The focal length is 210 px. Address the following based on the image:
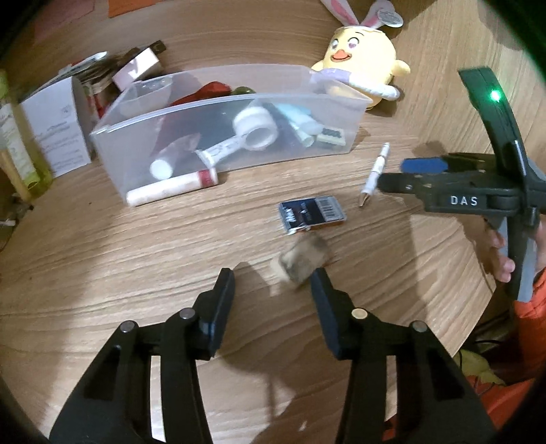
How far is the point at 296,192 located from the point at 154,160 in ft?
0.415

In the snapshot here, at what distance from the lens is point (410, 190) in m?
0.150

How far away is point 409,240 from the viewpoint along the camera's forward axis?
0.160m

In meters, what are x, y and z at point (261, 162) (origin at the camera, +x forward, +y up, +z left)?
(0.202, 0.058, 0.011)

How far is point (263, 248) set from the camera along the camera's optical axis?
14.7 cm

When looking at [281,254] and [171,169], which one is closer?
[281,254]

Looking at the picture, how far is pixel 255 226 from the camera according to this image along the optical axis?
159mm

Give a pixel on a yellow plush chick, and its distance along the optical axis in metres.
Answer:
(362, 65), 0.255 metres

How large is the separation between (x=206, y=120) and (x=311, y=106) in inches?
3.60

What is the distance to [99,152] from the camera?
114 millimetres

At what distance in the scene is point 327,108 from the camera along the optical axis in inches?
6.77

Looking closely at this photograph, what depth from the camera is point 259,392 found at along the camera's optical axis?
88 mm

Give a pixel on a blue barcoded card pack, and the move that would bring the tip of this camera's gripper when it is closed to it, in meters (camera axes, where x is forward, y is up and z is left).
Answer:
(312, 213), offset (0.029, 0.040, -0.031)

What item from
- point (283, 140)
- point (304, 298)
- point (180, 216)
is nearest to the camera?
point (304, 298)

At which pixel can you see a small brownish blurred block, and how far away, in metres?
(302, 261), 0.131 metres

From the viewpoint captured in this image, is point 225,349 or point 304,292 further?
point 304,292

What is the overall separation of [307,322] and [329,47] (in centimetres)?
44.2

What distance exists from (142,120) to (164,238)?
0.090 metres

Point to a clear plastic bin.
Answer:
(191, 113)

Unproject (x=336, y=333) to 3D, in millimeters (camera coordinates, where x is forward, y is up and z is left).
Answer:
(68, -42, -24)

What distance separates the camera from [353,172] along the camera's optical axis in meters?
0.211

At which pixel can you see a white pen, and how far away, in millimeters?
(375, 172), 198 millimeters
